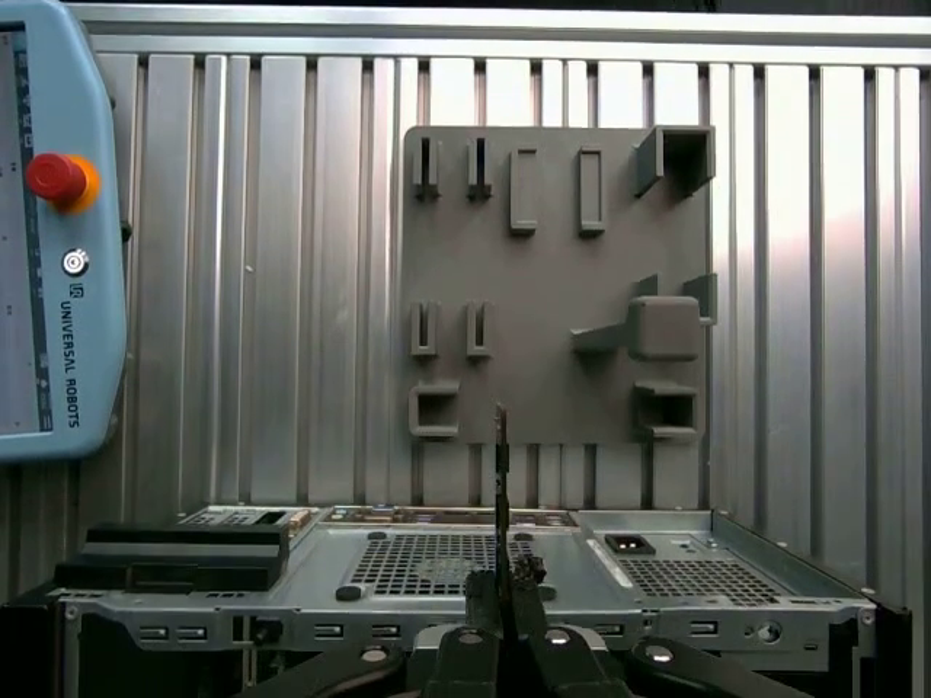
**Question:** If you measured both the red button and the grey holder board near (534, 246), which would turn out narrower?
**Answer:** the red button

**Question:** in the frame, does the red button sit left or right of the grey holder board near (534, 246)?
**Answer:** left

